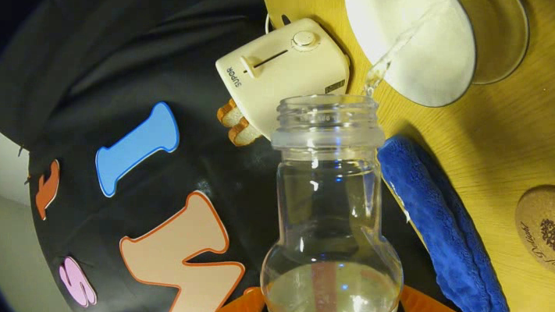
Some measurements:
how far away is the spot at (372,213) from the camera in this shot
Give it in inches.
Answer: ~3.2 in.
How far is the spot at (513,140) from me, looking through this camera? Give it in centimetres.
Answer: ~10.8 cm.
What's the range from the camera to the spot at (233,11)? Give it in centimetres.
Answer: ~56.9 cm.
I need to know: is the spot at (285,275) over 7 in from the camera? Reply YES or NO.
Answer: NO.
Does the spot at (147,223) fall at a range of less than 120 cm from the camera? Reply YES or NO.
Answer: YES.
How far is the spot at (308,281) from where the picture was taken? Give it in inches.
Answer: ~3.0 in.
